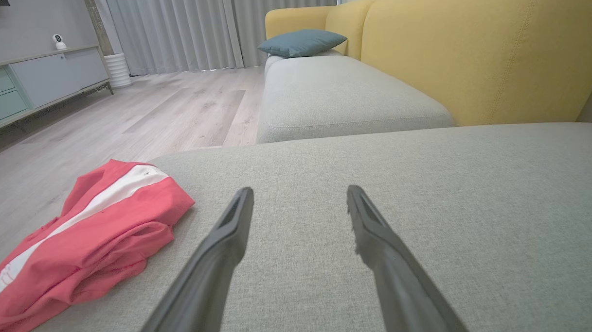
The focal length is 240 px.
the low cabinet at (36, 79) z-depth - 1.7 m
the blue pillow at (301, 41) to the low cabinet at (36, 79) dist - 2.0 m
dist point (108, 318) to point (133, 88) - 3.2 m
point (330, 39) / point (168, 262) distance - 1.7 m
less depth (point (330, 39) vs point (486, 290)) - point (486, 290)
